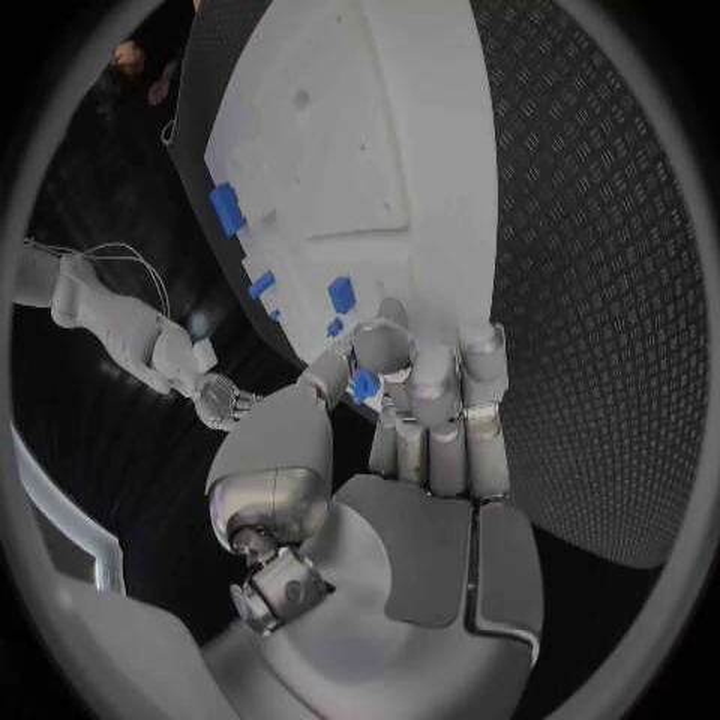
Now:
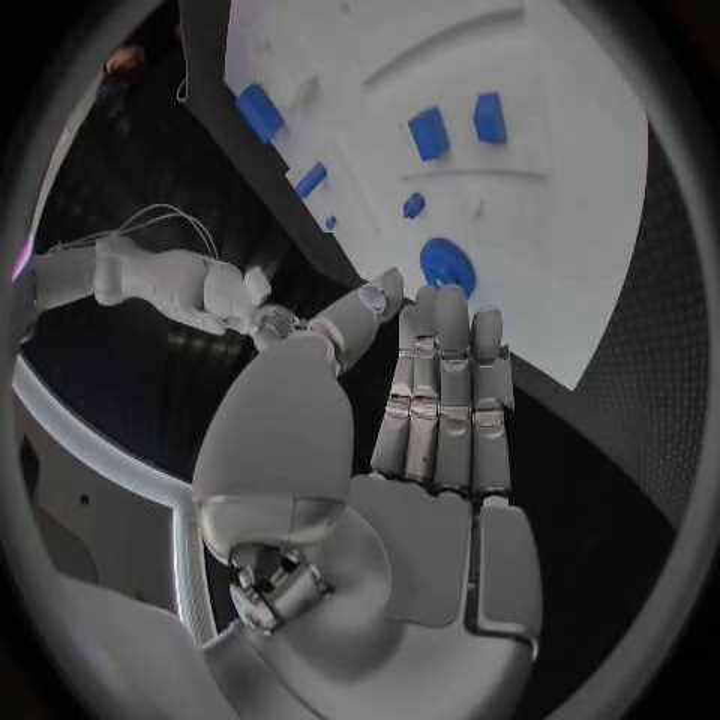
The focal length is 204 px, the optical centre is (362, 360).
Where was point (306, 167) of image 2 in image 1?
[260, 270]
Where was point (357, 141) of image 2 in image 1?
[299, 270]
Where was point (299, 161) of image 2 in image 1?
[255, 258]
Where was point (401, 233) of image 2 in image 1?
[327, 341]
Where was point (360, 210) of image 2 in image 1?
[298, 317]
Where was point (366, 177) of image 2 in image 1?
[304, 296]
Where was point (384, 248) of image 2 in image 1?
[316, 347]
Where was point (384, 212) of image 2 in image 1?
[316, 323]
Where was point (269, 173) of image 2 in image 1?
[228, 249]
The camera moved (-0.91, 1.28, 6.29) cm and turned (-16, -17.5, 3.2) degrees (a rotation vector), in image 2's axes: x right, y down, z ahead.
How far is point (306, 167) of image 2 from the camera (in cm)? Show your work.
In image 1: (260, 270)
Lens distortion: too large to triangulate
Estimated depth ≈ 21.2 cm
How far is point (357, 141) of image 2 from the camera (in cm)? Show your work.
In image 1: (299, 270)
Lens distortion: too large to triangulate
Estimated depth ≈ 14.1 cm
